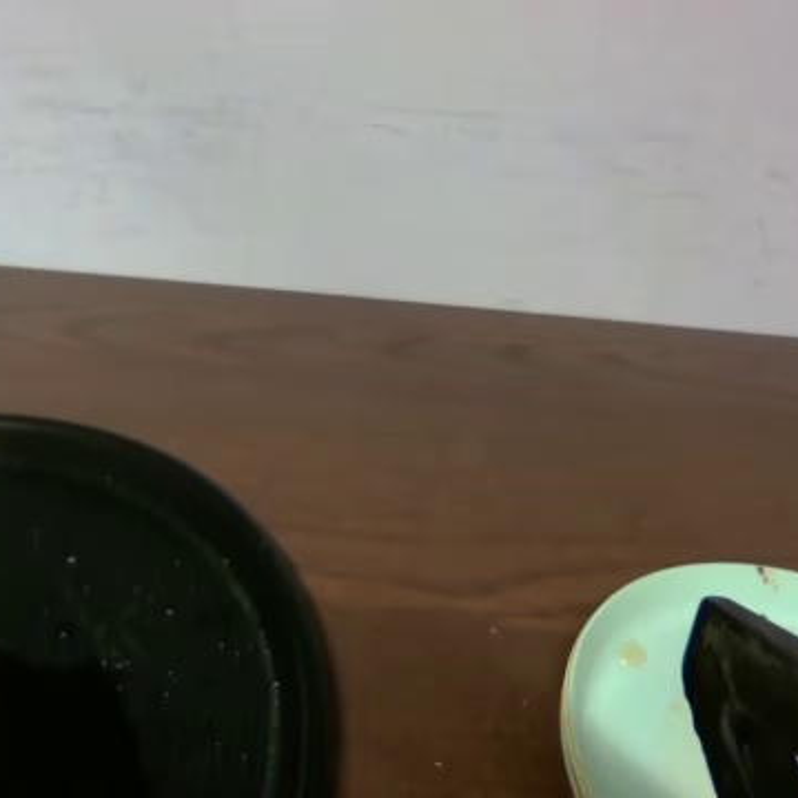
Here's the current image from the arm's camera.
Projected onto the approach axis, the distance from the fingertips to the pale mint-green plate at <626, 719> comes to 12.5 cm.
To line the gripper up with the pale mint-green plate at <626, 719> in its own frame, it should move 11.5 cm to the right and 15.3 cm down.
